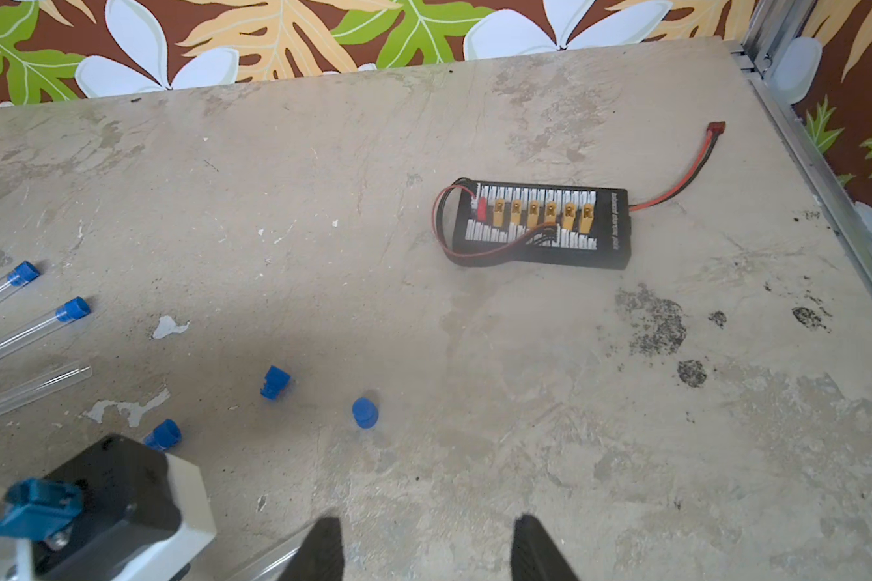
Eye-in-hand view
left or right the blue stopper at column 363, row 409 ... left
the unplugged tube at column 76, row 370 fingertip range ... 38.6 cm
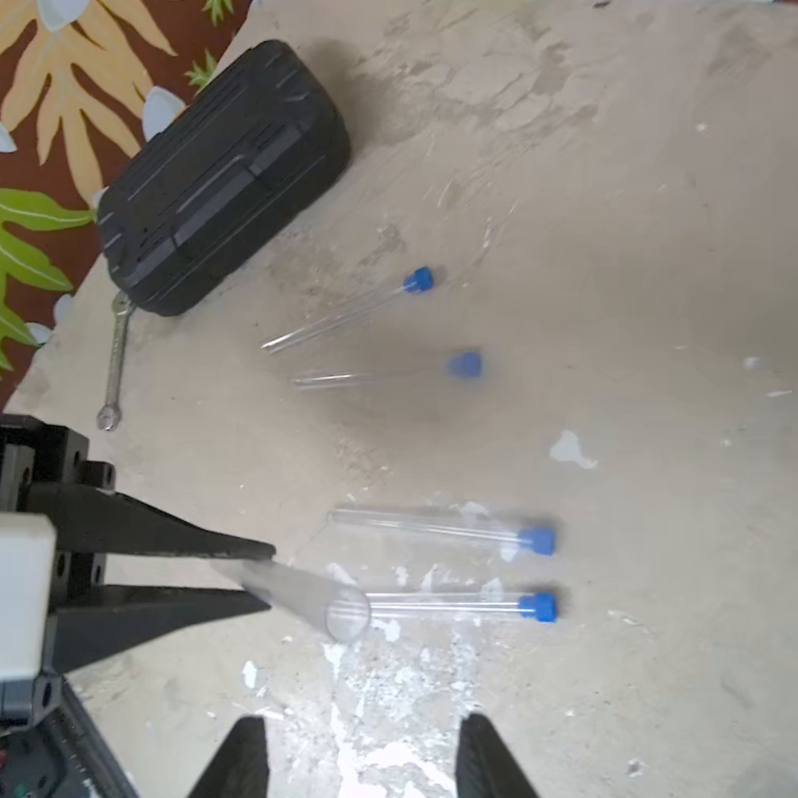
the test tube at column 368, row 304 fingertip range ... 38.6 cm
